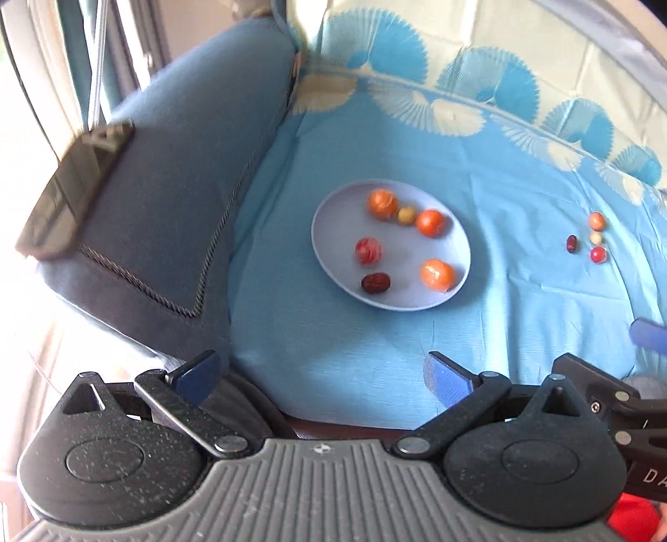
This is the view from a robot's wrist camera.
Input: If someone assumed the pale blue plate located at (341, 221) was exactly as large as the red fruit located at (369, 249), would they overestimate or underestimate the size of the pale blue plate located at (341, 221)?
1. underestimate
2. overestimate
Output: 1
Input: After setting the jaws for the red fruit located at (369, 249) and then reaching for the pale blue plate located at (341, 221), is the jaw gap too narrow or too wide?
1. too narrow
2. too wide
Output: 1
